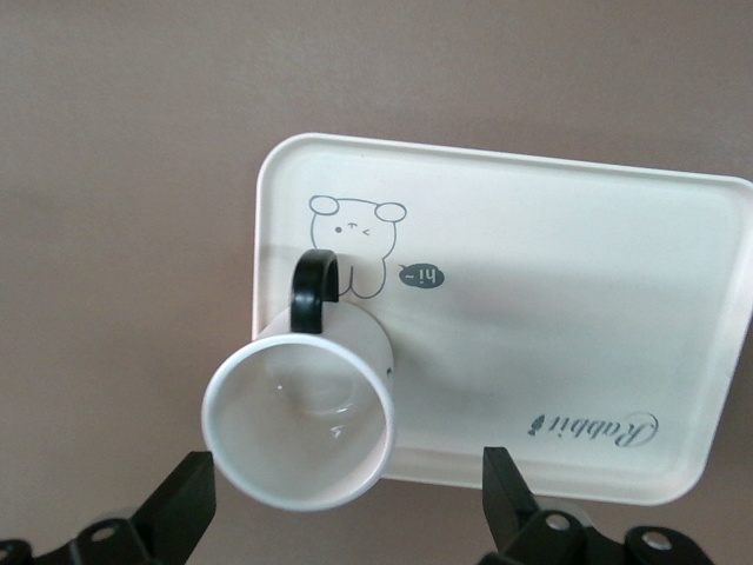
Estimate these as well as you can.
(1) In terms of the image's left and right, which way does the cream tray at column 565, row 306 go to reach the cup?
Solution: left
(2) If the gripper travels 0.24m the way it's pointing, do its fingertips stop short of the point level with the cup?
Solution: Nope.
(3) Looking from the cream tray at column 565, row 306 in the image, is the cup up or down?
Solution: down
